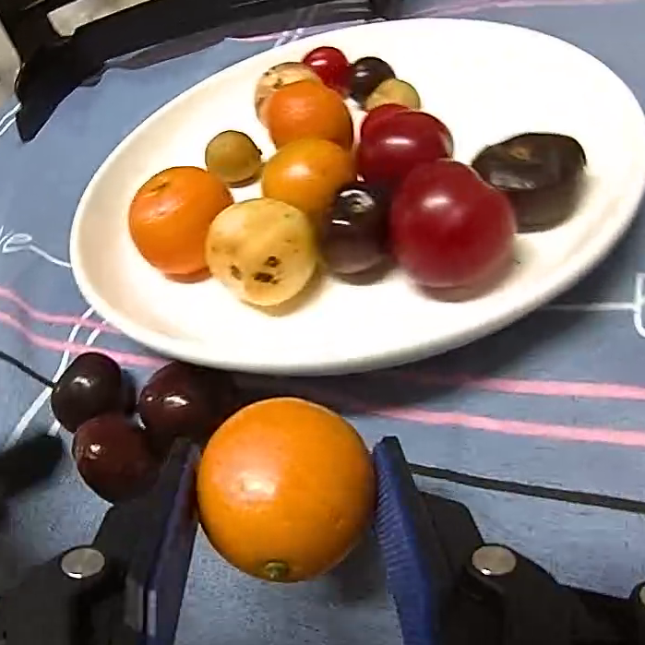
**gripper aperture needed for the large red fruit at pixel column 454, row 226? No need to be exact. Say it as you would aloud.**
four centimetres

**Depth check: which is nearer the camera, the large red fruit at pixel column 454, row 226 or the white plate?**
the large red fruit

